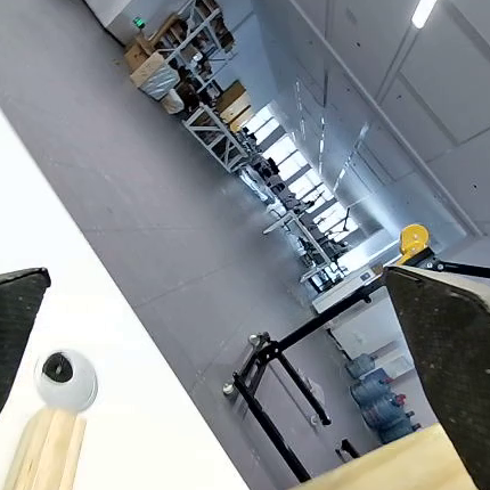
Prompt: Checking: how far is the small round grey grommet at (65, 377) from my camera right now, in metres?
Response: 0.291m.

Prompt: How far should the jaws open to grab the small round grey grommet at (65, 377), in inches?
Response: 2.1in.

